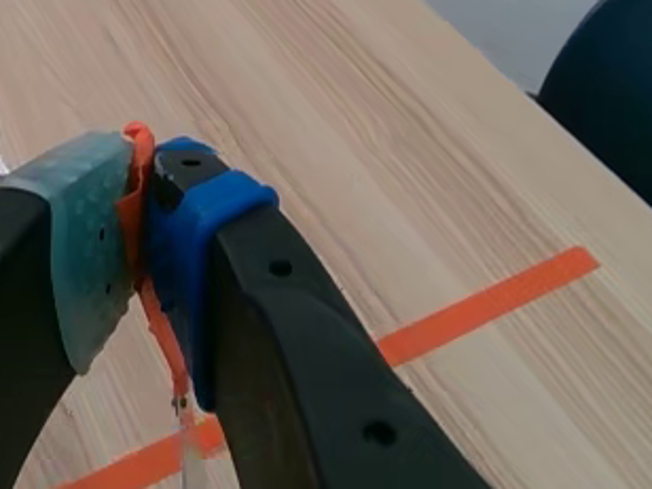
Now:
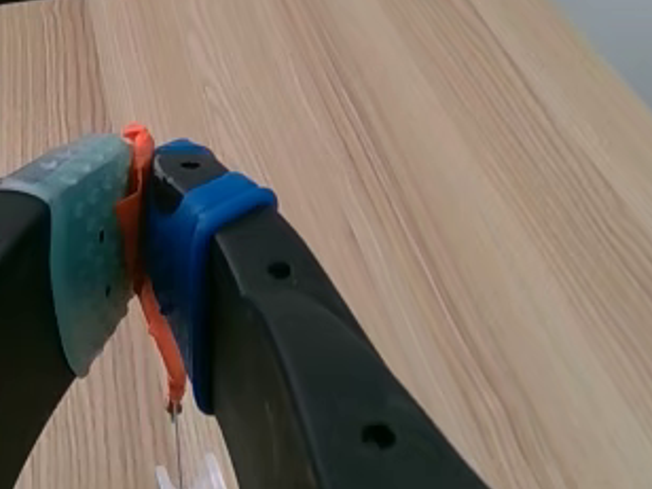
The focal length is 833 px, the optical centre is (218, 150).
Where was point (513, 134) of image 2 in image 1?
out of view
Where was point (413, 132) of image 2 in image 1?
out of view
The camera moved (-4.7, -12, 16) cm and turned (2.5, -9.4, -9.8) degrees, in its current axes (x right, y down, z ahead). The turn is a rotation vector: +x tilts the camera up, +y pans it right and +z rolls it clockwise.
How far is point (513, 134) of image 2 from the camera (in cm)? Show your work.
Match in image 1: out of view, so can't triangulate
Depth by eye ≈ 60.5 cm
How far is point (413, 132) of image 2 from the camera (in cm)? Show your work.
Match in image 1: out of view, so can't triangulate
Depth by eye ≈ 60.8 cm
